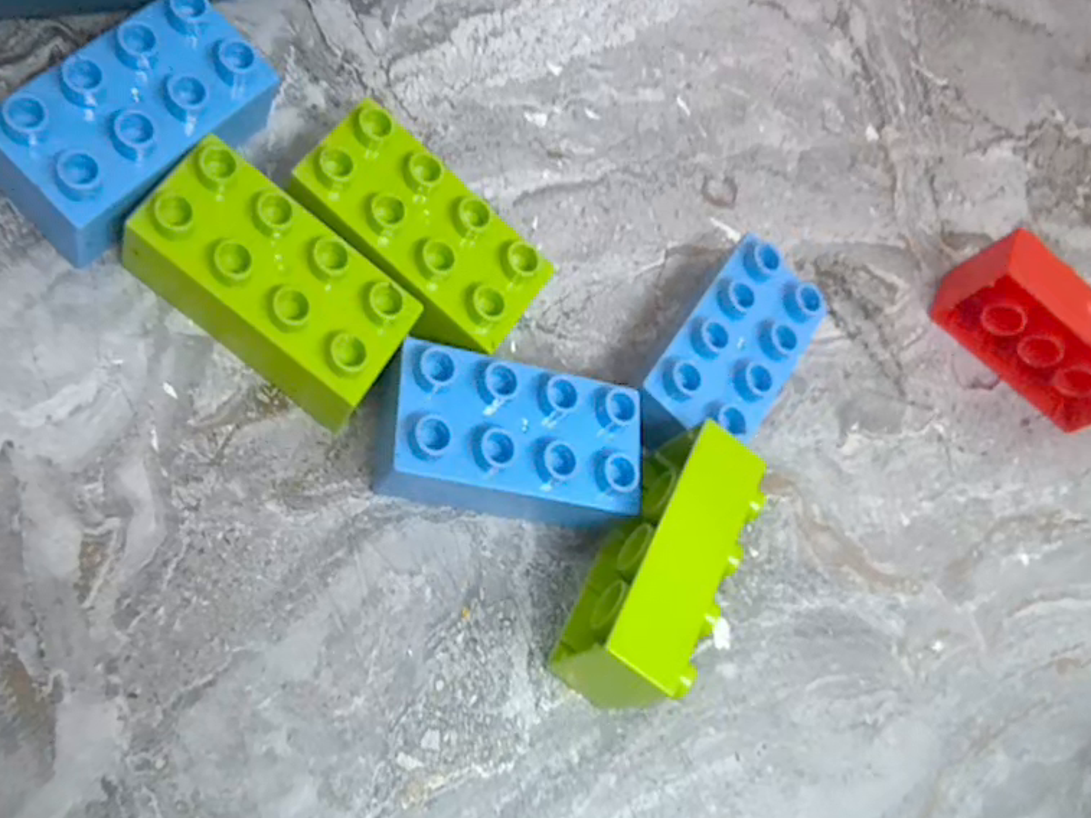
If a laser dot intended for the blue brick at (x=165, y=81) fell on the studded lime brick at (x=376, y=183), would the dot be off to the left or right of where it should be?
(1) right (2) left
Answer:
1
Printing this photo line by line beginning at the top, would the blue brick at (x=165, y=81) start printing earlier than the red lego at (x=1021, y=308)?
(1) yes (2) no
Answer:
1
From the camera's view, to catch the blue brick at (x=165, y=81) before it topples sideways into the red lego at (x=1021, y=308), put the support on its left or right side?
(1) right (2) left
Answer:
1
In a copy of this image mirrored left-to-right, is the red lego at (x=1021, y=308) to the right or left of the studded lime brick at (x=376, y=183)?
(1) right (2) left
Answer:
2
